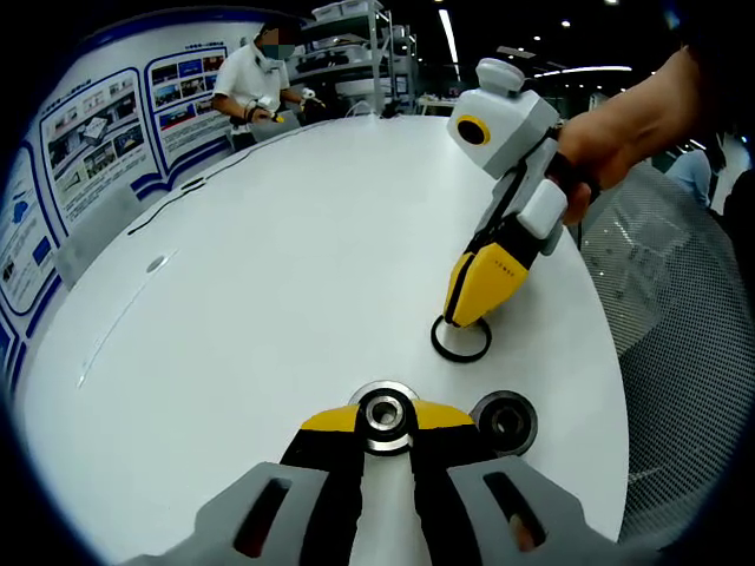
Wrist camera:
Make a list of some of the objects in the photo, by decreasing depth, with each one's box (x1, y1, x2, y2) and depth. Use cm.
- white plastic bin: [335, 78, 390, 97]; 220.2 cm
- black ring: [431, 315, 492, 363]; 17.6 cm
- black round bearing: [355, 388, 416, 456]; 12.4 cm
- black round bearing: [471, 391, 538, 456]; 10.9 cm

